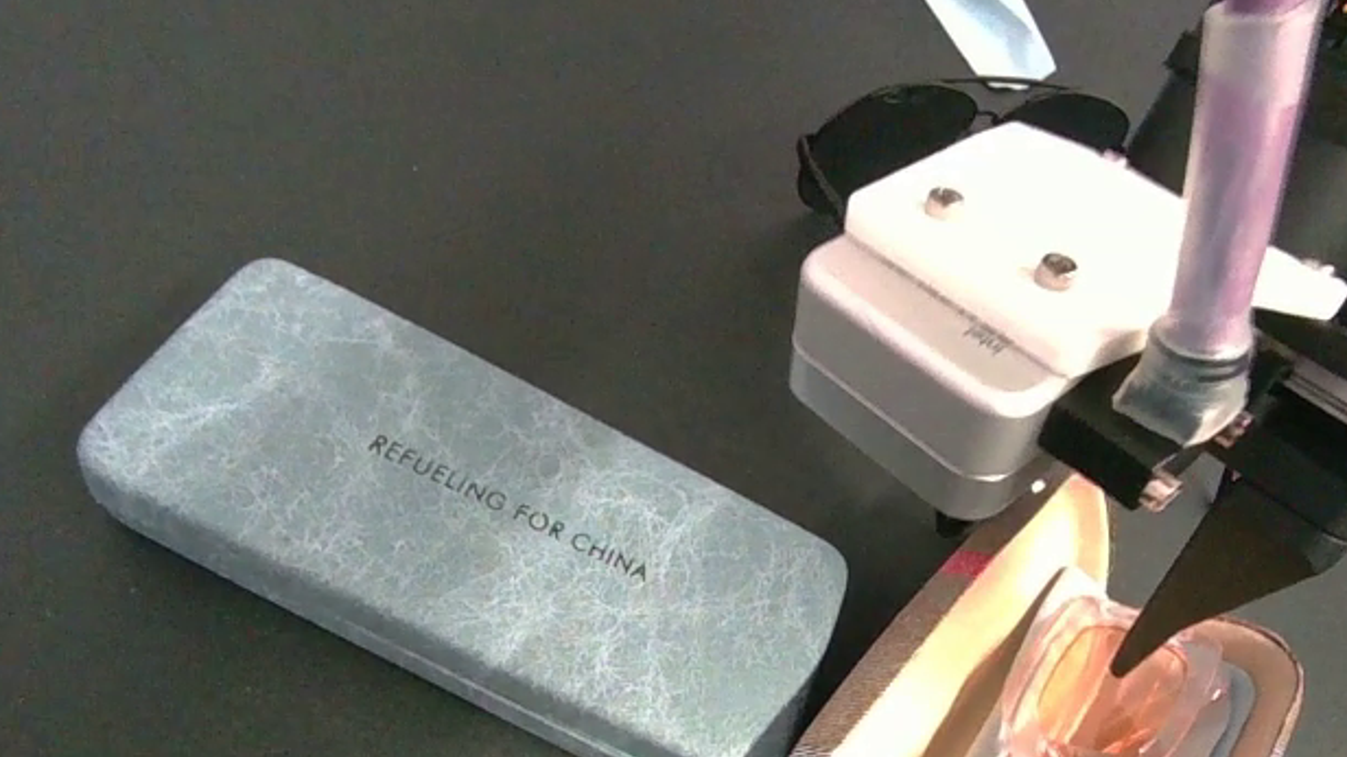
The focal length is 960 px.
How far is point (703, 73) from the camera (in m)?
0.348
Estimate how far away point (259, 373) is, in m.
0.204
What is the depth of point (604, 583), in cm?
21.2
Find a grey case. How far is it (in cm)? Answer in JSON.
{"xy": [318, 449], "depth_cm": 20.1}
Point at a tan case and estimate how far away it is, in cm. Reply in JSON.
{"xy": [877, 753], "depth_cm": 21.7}
